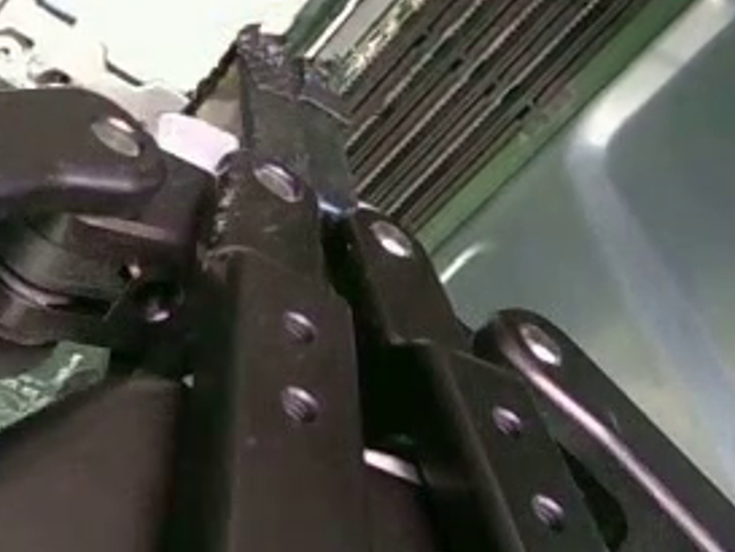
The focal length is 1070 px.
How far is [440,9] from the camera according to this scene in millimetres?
224

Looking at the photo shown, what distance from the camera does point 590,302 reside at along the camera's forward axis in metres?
0.222

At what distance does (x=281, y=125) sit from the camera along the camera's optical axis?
142mm

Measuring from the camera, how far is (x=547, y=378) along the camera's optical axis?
11.9 centimetres

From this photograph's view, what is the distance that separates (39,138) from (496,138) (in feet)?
0.520

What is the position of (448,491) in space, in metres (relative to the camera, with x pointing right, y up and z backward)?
(0.006, -0.017, -0.091)

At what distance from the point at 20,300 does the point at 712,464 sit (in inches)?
4.85

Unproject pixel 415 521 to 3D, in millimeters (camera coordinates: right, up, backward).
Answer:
(4, -20, -91)

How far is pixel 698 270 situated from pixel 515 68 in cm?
5.9

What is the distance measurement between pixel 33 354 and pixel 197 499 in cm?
4.1

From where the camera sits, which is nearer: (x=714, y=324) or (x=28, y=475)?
(x=28, y=475)

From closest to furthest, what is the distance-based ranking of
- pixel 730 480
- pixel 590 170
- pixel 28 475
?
pixel 28 475 → pixel 730 480 → pixel 590 170

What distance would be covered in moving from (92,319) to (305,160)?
0.134 ft

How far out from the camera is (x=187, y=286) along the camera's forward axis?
0.359ft

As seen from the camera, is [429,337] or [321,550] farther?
[429,337]

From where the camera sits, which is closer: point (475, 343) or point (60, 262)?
point (60, 262)

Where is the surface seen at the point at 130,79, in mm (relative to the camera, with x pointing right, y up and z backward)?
(-50, 41, -220)

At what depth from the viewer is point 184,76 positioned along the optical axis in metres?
0.220

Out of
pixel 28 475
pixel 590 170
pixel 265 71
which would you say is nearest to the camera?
pixel 28 475

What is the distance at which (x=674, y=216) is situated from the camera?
22.0 cm

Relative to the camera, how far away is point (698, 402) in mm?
193

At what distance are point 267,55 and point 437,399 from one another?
79 millimetres

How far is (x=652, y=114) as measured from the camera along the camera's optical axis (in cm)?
24.0
